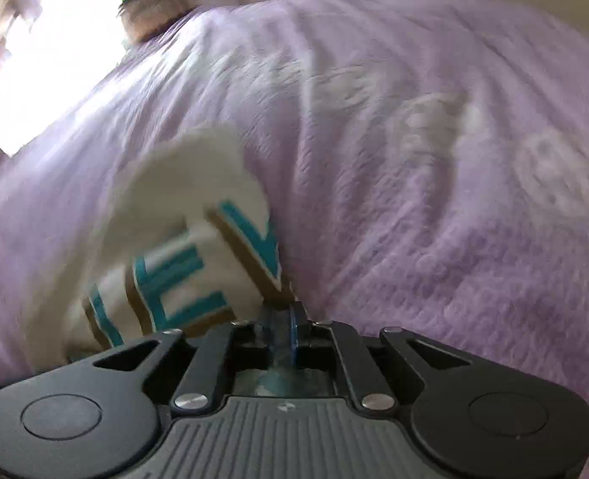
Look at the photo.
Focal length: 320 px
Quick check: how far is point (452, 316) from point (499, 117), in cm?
Approximately 15.3 cm.
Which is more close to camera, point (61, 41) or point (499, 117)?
Point (499, 117).
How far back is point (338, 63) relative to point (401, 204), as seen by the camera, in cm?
Approximately 12.5 cm.
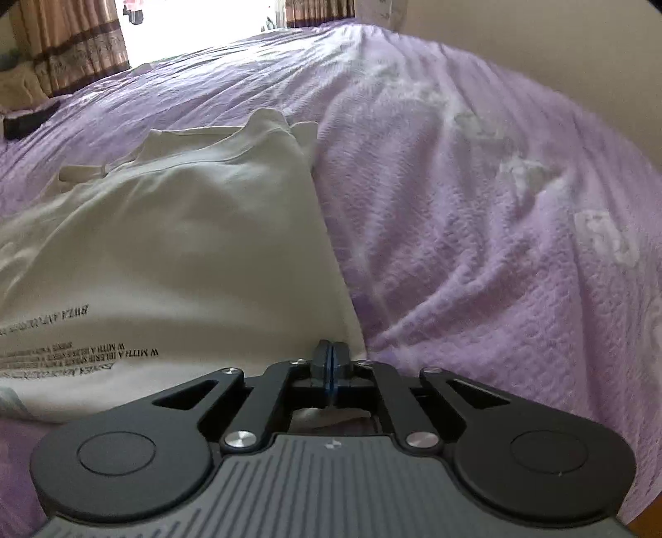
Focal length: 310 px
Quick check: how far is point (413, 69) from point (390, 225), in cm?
Approximately 44.7 cm.
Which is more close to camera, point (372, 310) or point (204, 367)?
Point (204, 367).
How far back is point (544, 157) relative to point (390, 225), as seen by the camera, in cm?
Approximately 5.1 cm.
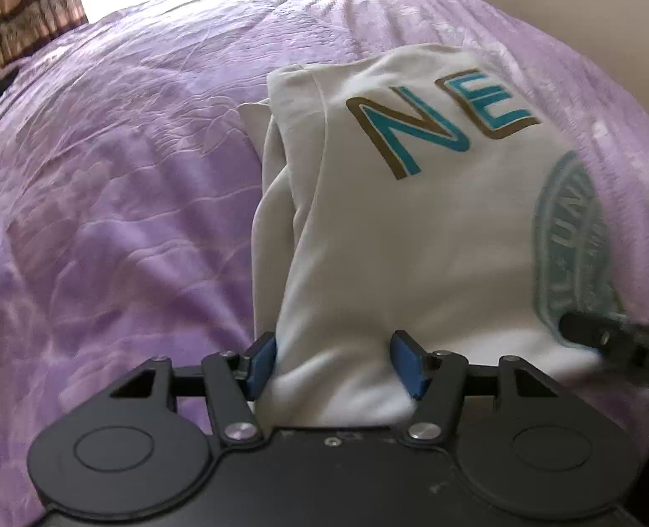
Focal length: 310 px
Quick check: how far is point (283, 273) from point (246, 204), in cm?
Approximately 6.5 cm.
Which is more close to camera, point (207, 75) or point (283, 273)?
Point (283, 273).
